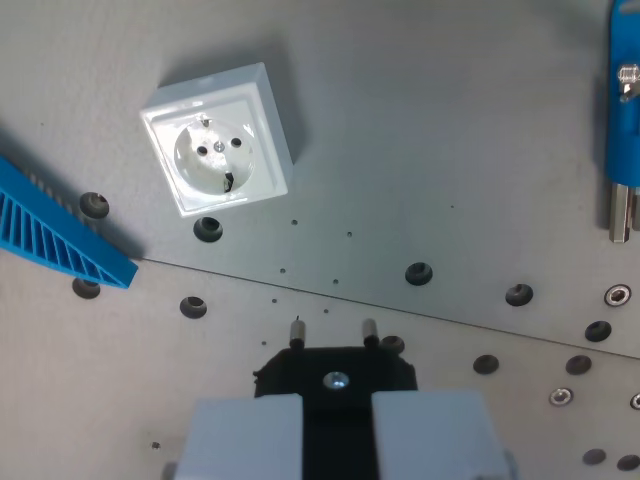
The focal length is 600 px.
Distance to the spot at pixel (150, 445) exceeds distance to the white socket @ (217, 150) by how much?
5.8 inches.
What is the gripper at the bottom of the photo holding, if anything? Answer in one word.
Plug
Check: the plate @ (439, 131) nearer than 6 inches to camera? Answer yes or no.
No.
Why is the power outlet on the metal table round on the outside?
It isn't round on the outside; its white housing is square, with a round recess in it.
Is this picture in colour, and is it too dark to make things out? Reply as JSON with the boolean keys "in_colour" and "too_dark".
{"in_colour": true, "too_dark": false}
